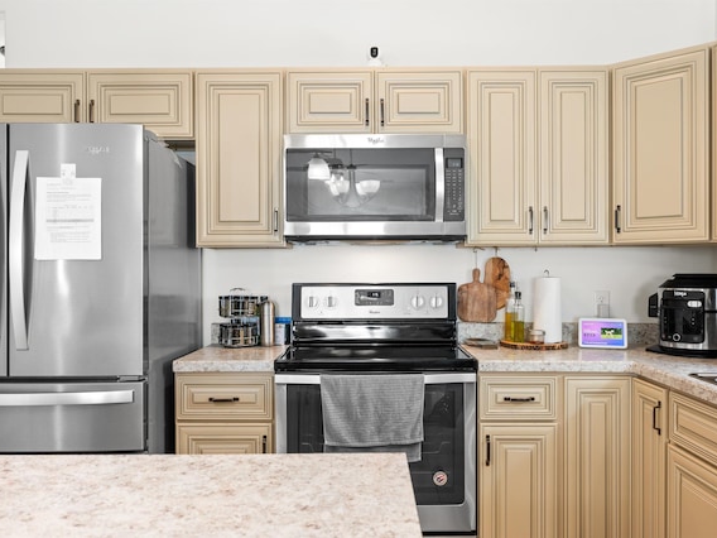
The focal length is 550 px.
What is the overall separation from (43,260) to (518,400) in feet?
6.25

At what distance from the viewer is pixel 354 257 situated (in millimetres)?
2848

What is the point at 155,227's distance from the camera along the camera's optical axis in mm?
2223

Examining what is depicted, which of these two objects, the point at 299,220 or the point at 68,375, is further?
the point at 299,220

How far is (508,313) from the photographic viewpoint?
108 inches

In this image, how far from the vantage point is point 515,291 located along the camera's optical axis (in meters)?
2.79

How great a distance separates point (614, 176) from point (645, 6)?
1.03 metres

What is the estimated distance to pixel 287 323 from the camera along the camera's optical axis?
2.77 m

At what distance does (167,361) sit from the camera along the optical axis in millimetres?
2322

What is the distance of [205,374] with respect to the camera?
2.27 m

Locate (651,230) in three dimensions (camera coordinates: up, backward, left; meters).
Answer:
(0.17, -2.38, -1.27)

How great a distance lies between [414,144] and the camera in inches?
96.9

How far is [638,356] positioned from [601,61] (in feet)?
5.01

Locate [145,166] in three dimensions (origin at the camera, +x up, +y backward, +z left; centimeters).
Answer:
(40, -212, 82)

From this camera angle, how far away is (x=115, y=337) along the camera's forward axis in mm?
2061

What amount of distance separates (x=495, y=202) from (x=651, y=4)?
140cm

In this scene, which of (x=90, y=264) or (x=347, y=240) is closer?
(x=90, y=264)

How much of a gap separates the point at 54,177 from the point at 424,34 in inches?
74.8

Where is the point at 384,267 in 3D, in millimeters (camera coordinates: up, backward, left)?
(10, -2841, -134)

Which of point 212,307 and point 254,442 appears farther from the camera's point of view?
point 212,307

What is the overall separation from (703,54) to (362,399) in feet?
6.45
